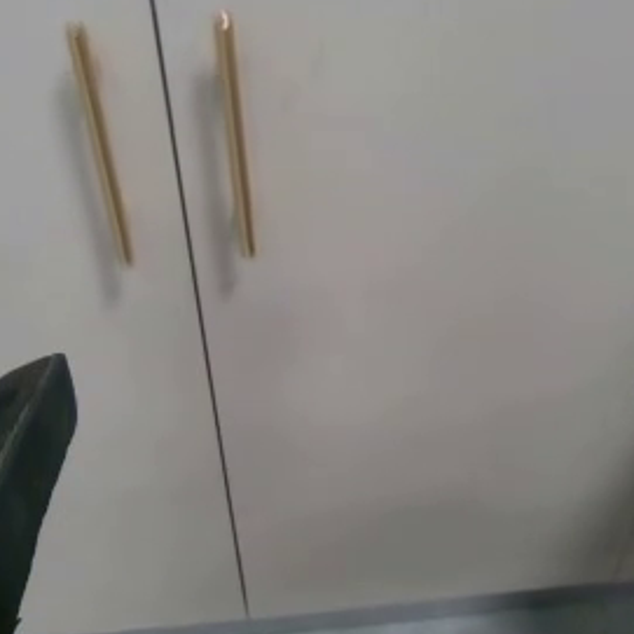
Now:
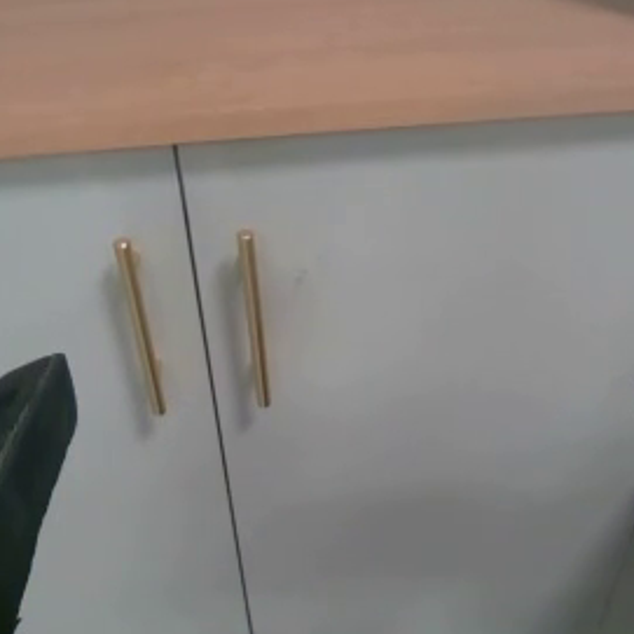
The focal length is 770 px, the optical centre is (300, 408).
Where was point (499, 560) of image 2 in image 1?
[515, 474]
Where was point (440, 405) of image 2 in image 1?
[452, 272]
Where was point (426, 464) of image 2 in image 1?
[435, 348]
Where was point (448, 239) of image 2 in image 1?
[462, 45]
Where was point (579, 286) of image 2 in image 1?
[613, 116]
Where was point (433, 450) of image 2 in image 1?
[443, 330]
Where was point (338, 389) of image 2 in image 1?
[334, 246]
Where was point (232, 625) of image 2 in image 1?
[218, 550]
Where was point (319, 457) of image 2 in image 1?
[313, 336]
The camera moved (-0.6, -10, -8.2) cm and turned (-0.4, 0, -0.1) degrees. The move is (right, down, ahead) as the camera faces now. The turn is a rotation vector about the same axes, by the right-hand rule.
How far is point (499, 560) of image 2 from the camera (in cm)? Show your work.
Same point in image 1: (515, 474)
Lens distortion: small
With the camera's turn undone = (515, 474) rotated by (0.4, 0, 0.1) degrees = (515, 469)
Shift in y = 469 - 560 = -91 px
Pixels from centre = 469 - 408 = 61 px
Depth = (focal length * move down - pixels from centre * move ahead) / shift = (770 * (-10) - 61 * (-8.2)) / (-91) = (-7700 - (-500.2)) / (-91) = -7199.8 / (-91) = 79.1 cm
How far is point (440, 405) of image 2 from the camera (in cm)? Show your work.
Same point in image 1: (452, 272)
Lens distortion: small
With the camera's turn undone = (452, 272) rotated by (0.4, 0, 0.1) degrees = (452, 267)
Shift in y = 267 - 405 = -138 px
Pixels from centre = 267 - 408 = -141 px
Depth = (focal length * move down - pixels from centre * move ahead) / shift = (770 * (-10) - (-141) * (-8.2)) / (-138) = (-7700 - 1156.2) / (-138) = -8856.2 / (-138) = 64.2 cm
